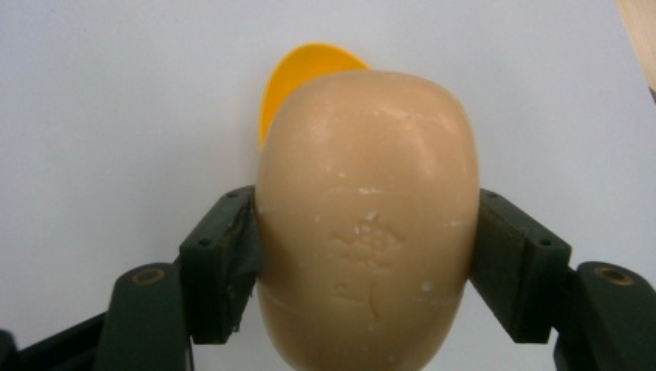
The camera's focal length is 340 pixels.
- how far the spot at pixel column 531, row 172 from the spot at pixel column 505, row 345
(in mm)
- Approximately 119mm
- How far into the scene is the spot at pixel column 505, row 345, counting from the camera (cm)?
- Approximately 22.2cm
